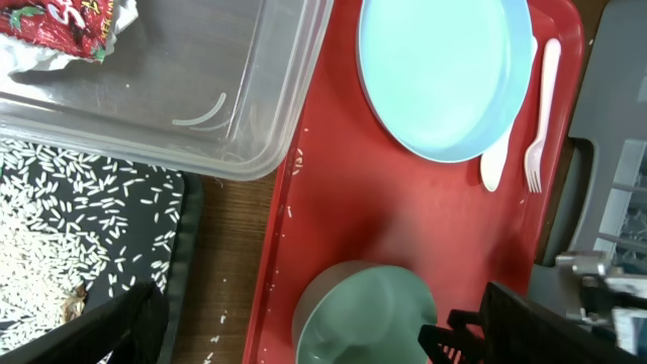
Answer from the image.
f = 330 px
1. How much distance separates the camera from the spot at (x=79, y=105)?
190 mm.
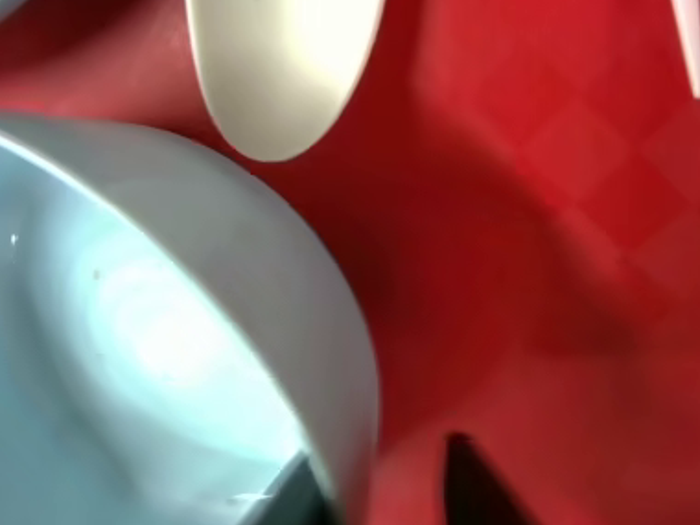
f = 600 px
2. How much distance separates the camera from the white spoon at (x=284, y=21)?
93 mm.
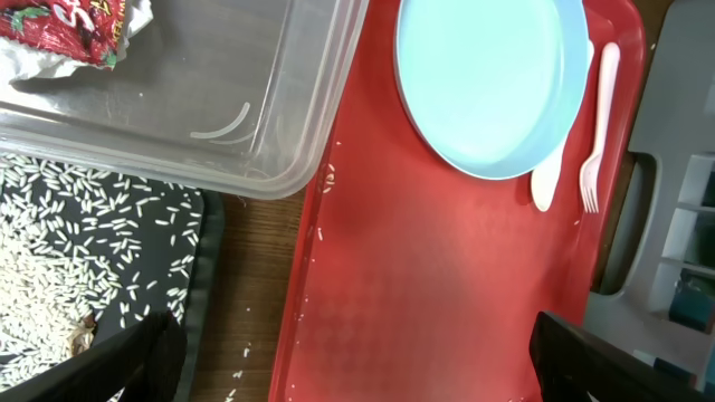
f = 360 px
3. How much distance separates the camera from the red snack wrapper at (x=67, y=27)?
157 mm.
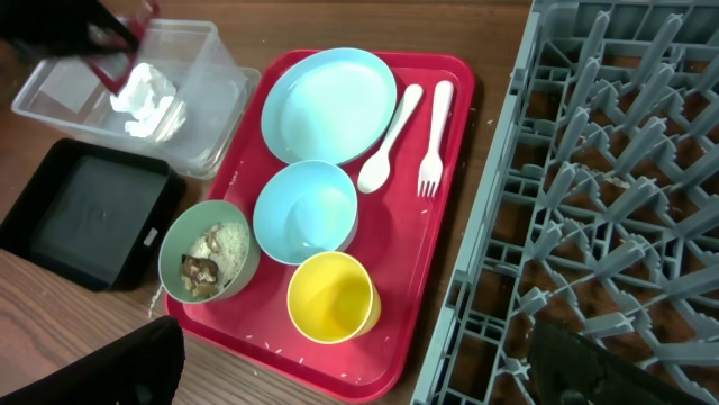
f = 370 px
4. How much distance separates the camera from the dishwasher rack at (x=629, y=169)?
338 mm.
